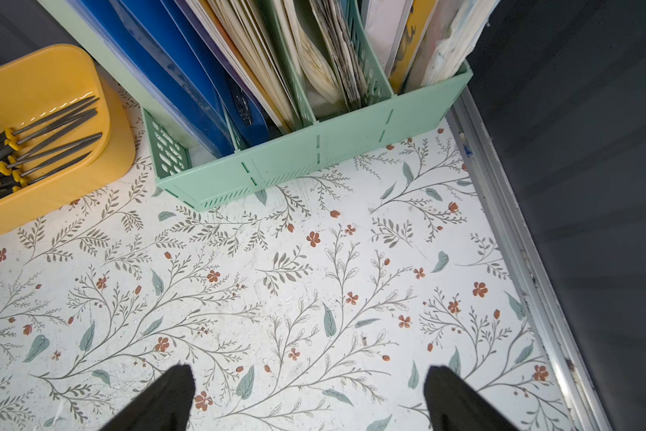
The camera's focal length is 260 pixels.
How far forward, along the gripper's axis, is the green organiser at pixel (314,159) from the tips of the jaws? Close to 256 mm.
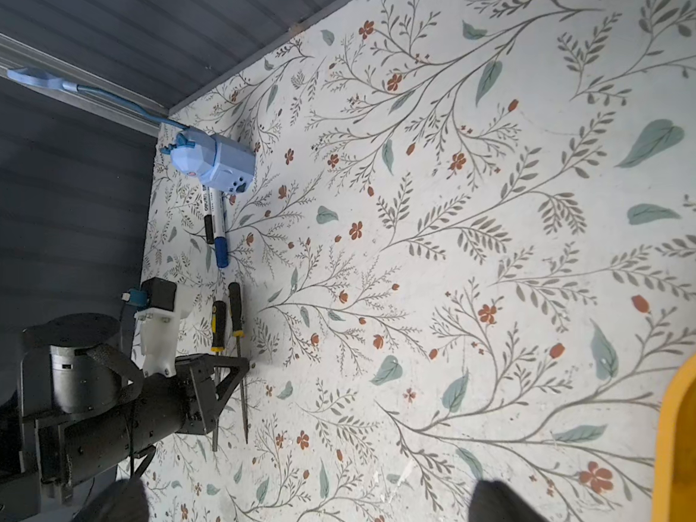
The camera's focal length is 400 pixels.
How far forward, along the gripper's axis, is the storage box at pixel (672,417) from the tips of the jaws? Close to 62 mm.
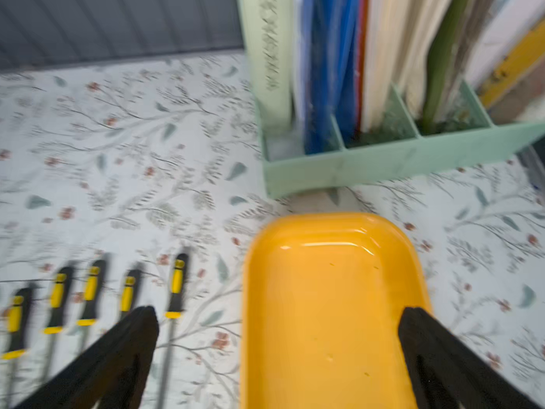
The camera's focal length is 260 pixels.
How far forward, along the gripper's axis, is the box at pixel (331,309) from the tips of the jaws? Close to 130 mm.
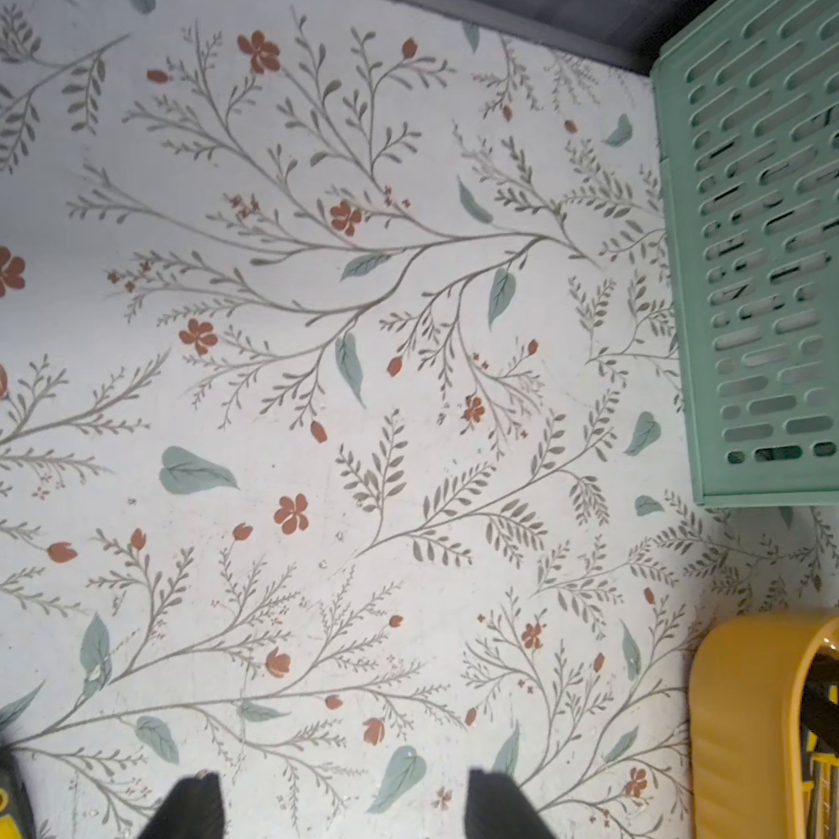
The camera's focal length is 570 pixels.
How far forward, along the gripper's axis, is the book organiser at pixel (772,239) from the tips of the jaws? Close to 247 mm.
